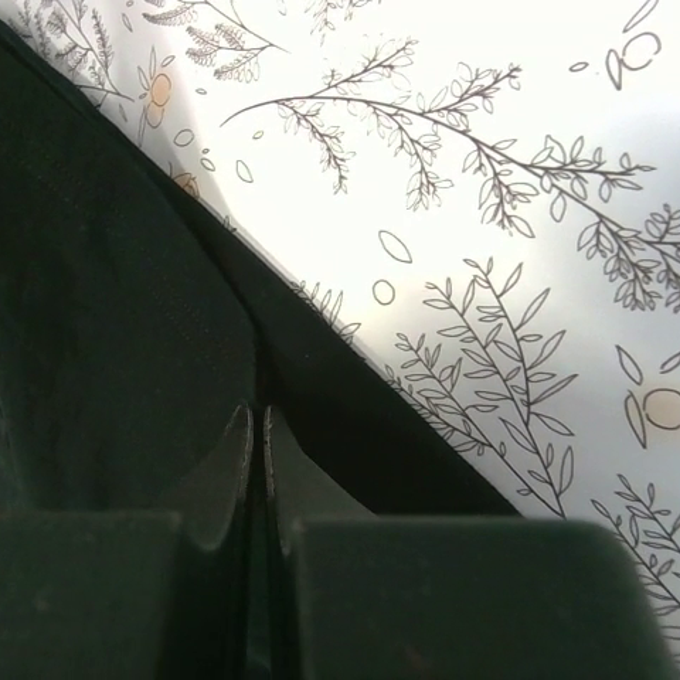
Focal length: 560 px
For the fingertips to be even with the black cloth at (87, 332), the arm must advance 6 centimeters.
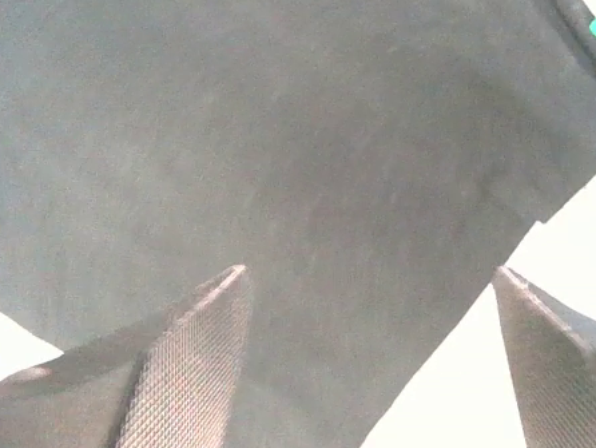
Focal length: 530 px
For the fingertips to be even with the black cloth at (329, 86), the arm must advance 14 centimeters.
